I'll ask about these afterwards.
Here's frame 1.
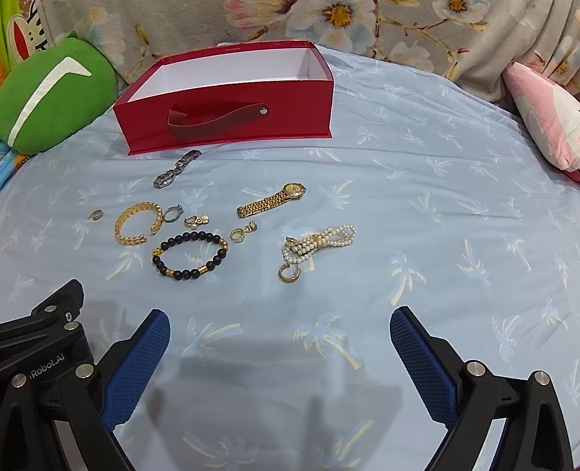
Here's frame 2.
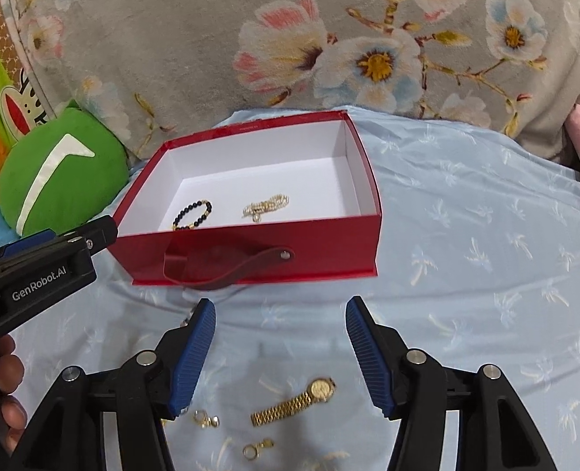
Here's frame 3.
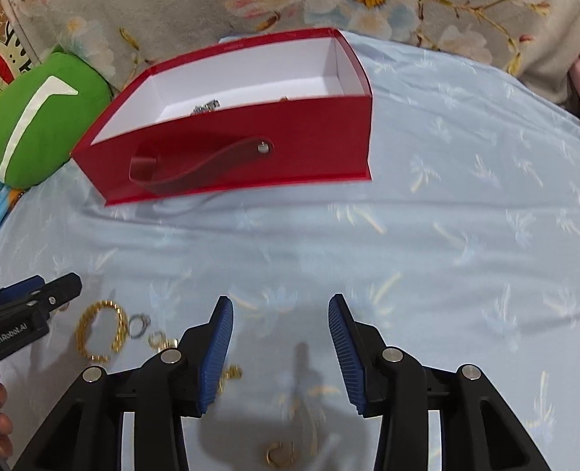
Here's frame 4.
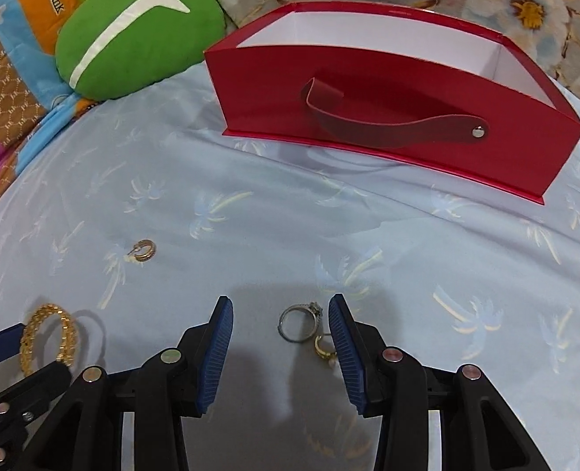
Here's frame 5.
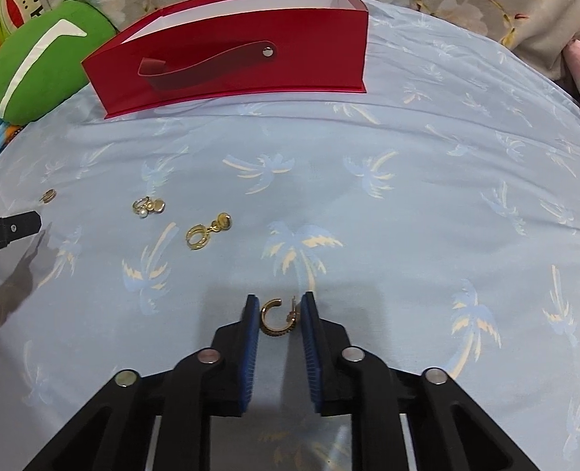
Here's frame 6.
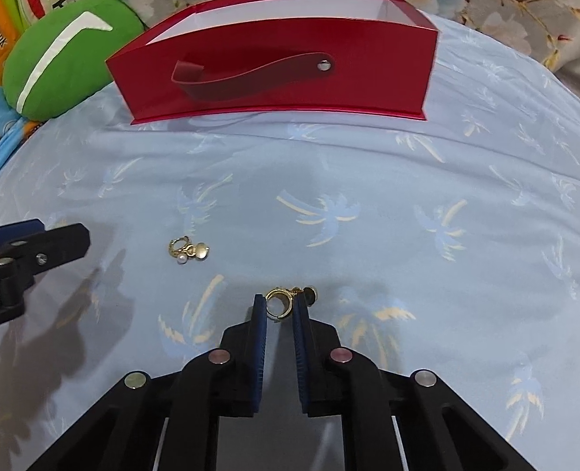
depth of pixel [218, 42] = 18.8 cm
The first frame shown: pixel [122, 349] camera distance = 7.4 cm
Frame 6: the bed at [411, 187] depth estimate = 17.1 cm
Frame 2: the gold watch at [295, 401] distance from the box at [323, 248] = 14.9 cm
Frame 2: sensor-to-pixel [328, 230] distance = 25.3 cm
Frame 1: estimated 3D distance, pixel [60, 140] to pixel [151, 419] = 65.7 cm
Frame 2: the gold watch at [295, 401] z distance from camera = 20.8 cm
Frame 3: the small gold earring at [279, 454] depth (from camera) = 12.5 cm
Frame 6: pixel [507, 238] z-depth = 14.0 cm
